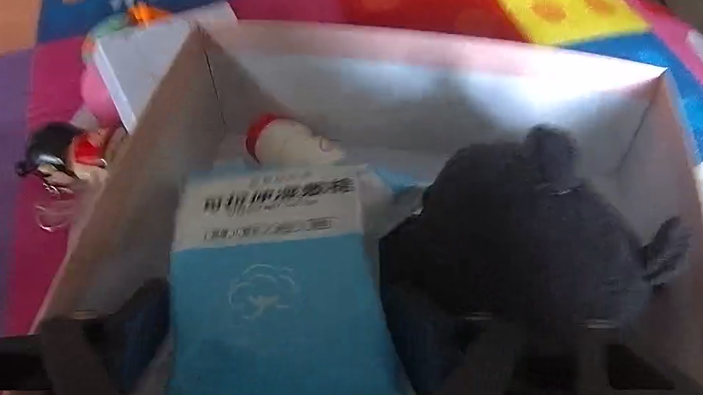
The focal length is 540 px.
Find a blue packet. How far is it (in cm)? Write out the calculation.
Position in the image: (283, 325)
Edge pixels: (170, 297), (380, 301)
Size in pixels = √((380 - 170)² + (301 - 297)²) = 210 px
Real size ≈ 4.8 cm
Depth = focal length · real size / size in pixels = 540 · 4.8 / 210 = 12.3 cm
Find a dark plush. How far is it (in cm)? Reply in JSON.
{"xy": [537, 230], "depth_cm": 14.1}
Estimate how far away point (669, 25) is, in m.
0.285
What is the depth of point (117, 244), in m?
0.167
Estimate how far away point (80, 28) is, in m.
0.328
